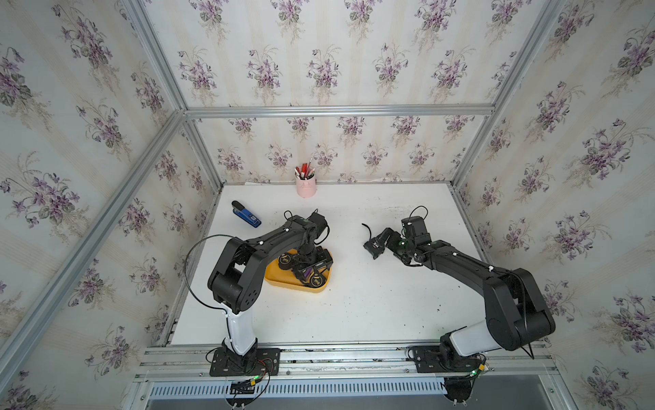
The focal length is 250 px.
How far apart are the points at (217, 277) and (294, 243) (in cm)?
19.7
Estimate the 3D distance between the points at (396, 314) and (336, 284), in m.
0.23
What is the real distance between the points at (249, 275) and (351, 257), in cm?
53.9
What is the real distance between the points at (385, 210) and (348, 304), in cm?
45.5
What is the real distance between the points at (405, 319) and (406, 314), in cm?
1.8
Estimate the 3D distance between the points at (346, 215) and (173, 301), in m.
0.74
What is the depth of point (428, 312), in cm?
84.7
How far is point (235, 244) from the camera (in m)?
0.52
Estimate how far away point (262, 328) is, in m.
0.90
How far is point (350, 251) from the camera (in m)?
0.99
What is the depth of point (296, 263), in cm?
82.3
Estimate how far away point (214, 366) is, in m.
0.74
